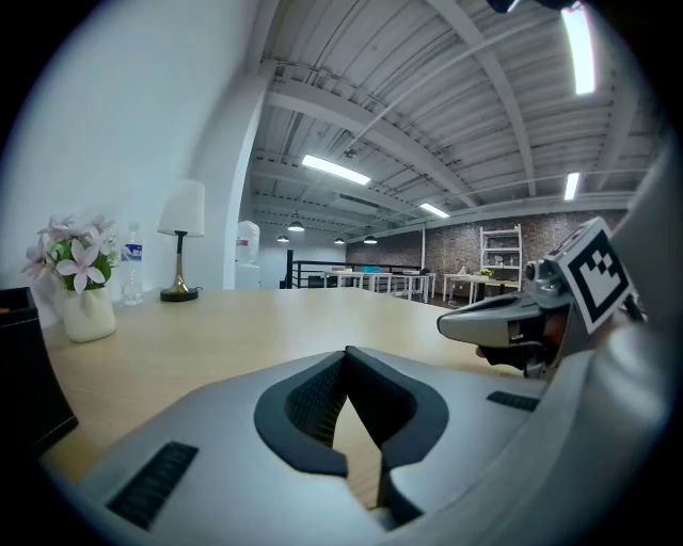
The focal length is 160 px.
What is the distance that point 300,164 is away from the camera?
2.77 meters

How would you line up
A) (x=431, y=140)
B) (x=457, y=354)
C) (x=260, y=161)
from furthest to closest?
1. (x=260, y=161)
2. (x=431, y=140)
3. (x=457, y=354)

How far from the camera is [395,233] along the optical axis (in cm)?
514.3

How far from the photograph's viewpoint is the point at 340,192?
3.47 metres

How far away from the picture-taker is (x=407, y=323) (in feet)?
1.16

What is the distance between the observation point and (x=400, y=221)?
16.587 ft

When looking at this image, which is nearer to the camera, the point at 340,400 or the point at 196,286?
the point at 340,400

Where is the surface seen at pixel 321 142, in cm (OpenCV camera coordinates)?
(-33.9, -205.7, 216.0)

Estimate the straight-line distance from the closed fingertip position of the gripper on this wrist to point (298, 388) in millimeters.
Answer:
58

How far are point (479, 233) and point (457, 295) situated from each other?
1884 mm

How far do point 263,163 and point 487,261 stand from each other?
222.87 inches

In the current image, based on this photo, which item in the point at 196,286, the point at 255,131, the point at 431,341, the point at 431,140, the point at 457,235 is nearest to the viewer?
the point at 431,341

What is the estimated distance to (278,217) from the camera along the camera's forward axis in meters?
4.54

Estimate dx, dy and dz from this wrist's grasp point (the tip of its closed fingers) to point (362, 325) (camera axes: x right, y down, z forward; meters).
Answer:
(0.034, 0.066, 0.226)

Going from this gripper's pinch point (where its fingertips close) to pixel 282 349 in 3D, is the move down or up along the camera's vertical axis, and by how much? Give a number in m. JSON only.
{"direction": "down", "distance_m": 0.062}

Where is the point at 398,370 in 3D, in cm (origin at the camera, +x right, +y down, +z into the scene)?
(2.7, 4.9, 7.0)

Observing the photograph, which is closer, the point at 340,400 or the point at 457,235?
the point at 340,400

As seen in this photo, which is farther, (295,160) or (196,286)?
(295,160)

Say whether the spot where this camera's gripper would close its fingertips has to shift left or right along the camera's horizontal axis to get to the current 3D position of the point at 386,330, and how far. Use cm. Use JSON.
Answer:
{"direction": "right", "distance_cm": 8.2}

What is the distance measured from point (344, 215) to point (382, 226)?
1.33 m

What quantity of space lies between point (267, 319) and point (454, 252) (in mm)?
5189

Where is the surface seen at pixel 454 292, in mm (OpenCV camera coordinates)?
(3252, 646, 4152)

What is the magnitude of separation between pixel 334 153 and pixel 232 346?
3.10m

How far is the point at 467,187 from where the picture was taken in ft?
9.71

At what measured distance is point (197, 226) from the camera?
0.40 meters

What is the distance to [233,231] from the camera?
3.537 ft

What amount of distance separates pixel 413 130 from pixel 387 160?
0.78 m
